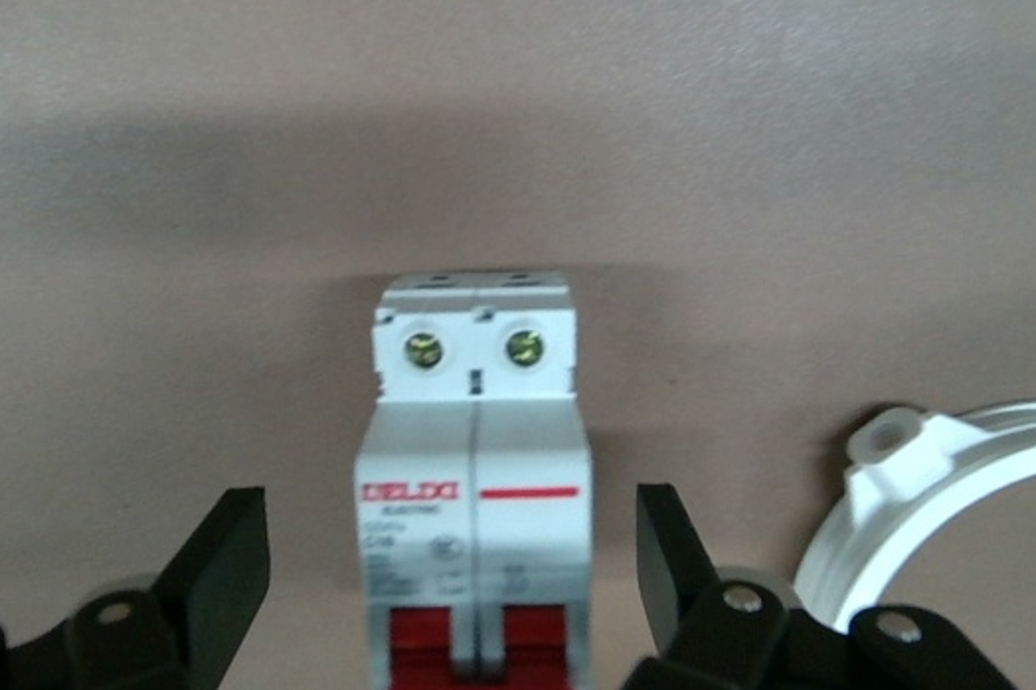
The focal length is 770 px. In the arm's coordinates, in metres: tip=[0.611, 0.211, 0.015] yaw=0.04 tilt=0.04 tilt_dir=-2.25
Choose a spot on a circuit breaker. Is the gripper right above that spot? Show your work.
Circuit breaker: pixel (471, 467)
Spot straight below the gripper: (450, 511)
Offset right in the picture ~ 0.007 m
Offset up in the picture ~ 0.029 m
Picture right, in the arm's axes = (cos(yaw), sin(yaw)) = (cos(0.04), sin(0.04)) = (0.999, 0.040)
Picture up, in the arm's axes = (-sin(yaw), cos(yaw)) = (-0.040, 0.999)
Move = offset right * picture right + offset up * picture up = 0.007 * (0.999, 0.040) + 0.029 * (-0.040, 0.999) = (0.006, 0.029) m
Goal = tip + move = (0.611, 0.211) + (0.006, 0.029) = (0.617, 0.240) m
Length of the move = sqrt(0.006**2 + 0.029**2) = 0.030 m
Lined up (within 0.02 m)? 0.030 >= 0.02, so no
